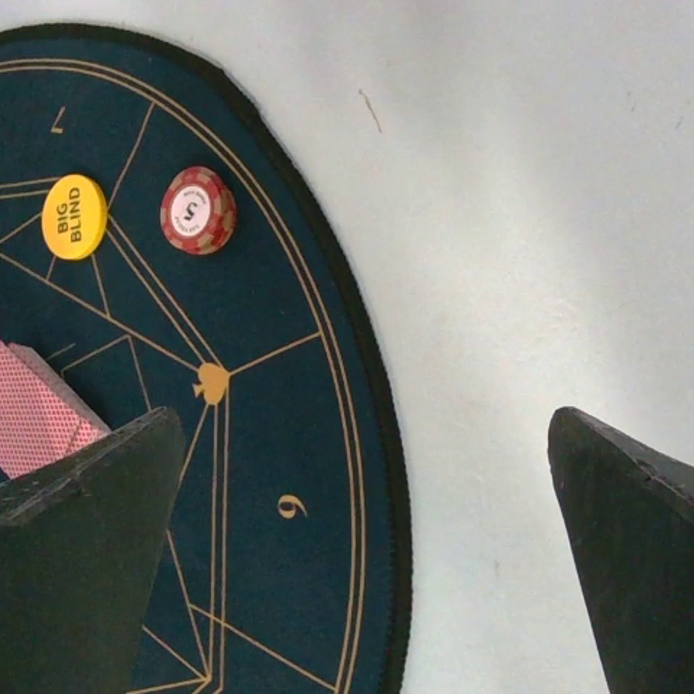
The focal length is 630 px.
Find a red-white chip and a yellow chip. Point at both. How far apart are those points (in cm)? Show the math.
Red-white chip: at (200, 203), depth ≈ 31.6 cm
Yellow chip: at (73, 216), depth ≈ 36.5 cm
Offset in the image plane ≈ 8.9 cm
Depth offset = 36.5 - 31.6 = 4.9 cm
Straight-line distance = √(offset in the image plane² + depth offset²) = √(8.9² + 4.9²) = 10.2 cm
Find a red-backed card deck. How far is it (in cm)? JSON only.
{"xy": [29, 422], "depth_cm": 36.3}
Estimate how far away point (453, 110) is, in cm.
27.8
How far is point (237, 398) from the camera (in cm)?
31.9
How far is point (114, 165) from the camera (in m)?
0.358
